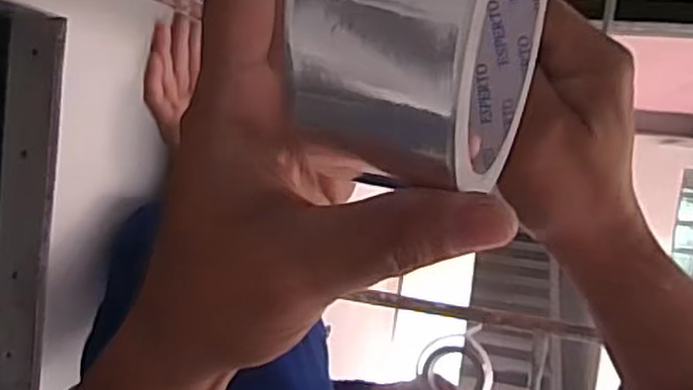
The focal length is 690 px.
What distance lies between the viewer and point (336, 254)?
0.635 feet

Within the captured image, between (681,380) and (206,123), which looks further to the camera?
(681,380)

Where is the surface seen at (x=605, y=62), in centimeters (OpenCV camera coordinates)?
(10.9, -5.7, 31.8)

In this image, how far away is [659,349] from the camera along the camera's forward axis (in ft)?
1.12

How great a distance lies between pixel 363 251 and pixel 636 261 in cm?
18.6

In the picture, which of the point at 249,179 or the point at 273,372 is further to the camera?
the point at 273,372

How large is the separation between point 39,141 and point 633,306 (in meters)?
0.70

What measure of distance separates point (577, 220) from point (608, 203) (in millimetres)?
15

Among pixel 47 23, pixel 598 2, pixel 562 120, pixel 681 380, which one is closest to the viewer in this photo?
pixel 562 120

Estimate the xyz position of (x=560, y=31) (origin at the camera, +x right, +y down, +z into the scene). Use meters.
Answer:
(0.091, -0.071, 0.321)

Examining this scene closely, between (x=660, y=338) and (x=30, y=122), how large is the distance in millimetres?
712

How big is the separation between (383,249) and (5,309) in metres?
0.77

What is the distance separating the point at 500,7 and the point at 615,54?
0.323ft

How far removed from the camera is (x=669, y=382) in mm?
347

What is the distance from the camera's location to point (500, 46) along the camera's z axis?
0.25m

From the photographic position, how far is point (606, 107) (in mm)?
313

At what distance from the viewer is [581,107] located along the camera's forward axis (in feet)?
1.01

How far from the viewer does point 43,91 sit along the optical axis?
795 millimetres

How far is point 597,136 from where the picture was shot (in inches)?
12.18

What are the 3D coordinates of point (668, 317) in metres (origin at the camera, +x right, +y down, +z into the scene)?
(0.143, 0.056, 0.336)

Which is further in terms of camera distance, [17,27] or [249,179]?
[17,27]

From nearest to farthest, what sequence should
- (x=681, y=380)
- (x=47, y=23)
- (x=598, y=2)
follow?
(x=681, y=380), (x=47, y=23), (x=598, y=2)

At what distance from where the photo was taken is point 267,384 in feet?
2.98
